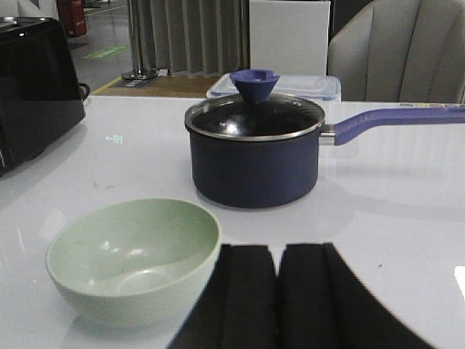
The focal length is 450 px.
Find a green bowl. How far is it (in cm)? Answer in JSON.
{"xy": [132, 262], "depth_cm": 43.7}
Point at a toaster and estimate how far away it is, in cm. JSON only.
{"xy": [31, 102], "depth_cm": 62.6}
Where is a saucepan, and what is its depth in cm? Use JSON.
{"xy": [256, 138], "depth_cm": 48.8}
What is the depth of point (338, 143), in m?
0.562
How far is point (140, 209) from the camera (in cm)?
43.8
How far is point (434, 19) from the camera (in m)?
1.489
